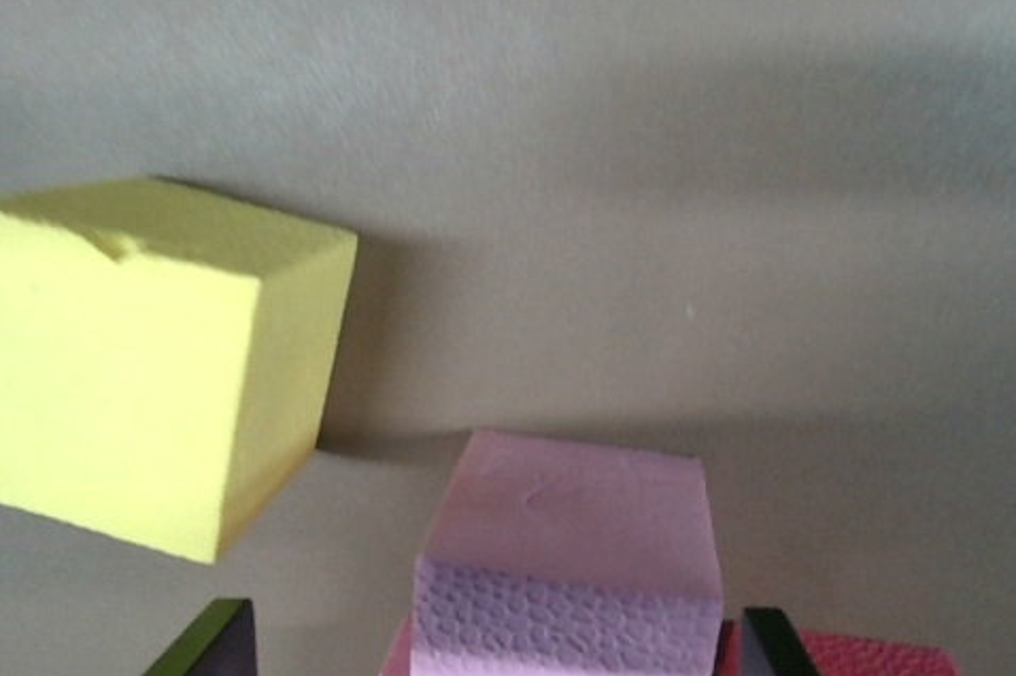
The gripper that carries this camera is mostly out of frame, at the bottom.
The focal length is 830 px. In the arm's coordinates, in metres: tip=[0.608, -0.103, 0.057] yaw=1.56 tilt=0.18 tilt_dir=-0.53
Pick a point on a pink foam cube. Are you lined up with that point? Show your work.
Pink foam cube: at (566, 660)
Going straight down, the gripper lands at: (499, 650)
Gap right in the picture ≈ 0.014 m
Gap up in the picture ≈ -0.001 m
Picture right, in the arm's axes = (cos(yaw), sin(yaw)) = (cos(1.56), sin(1.56)) = (0.011, 1.000)
Picture up, in the arm's axes = (-sin(yaw), cos(yaw)) = (-1.000, 0.011)
Move = gap right × picture right + gap up × picture up = 0.014 × (0.011, 1.000) + (-0.001) × (-1.000, 0.011) = (0.001, 0.014) m
New position = tip + move = (0.608, -0.103) + (0.001, 0.014) = (0.609, -0.089) m
Length of the move = √(0.001² + 0.014²) = 0.014 m
Lined up (within 0.02 m)? 0.014 < 0.02, so yes
